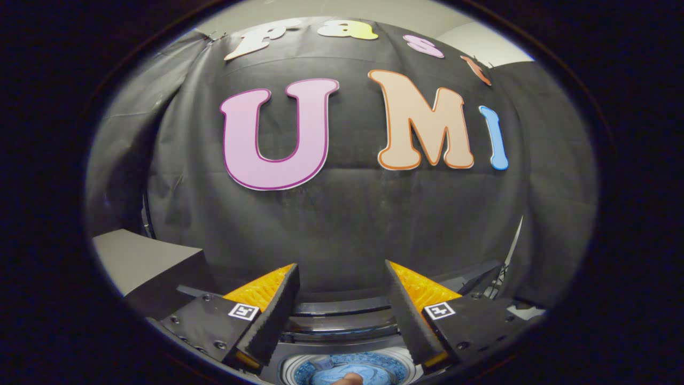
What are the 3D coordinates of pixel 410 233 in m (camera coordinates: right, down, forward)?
(0.163, 0.097, 0.412)

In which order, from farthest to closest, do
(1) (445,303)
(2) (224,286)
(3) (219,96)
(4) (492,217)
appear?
(4) (492,217) > (2) (224,286) > (3) (219,96) > (1) (445,303)

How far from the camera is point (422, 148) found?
367 mm

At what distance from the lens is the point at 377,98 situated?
13.35 inches

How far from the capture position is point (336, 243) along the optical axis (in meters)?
0.40

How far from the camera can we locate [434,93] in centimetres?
35.7

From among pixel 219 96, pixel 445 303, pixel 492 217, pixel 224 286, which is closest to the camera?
pixel 445 303

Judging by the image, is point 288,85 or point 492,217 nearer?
point 288,85

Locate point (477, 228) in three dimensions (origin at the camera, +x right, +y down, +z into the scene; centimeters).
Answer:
(43.4, 10.8, 44.7)

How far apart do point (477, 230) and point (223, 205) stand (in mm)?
748

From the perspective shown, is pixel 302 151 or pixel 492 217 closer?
pixel 302 151

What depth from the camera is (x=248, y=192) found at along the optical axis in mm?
357

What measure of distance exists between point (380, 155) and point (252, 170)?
0.28m

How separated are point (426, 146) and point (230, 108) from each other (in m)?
0.50

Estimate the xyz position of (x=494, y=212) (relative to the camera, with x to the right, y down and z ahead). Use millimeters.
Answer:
(529, 52, 453)

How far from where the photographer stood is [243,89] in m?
0.30

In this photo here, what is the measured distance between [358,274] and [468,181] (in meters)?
0.43

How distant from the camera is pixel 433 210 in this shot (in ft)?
1.34

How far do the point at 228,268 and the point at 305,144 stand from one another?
437mm

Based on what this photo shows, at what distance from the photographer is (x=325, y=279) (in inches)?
16.07

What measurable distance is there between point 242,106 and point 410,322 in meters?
0.51

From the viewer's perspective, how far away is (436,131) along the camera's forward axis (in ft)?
1.19
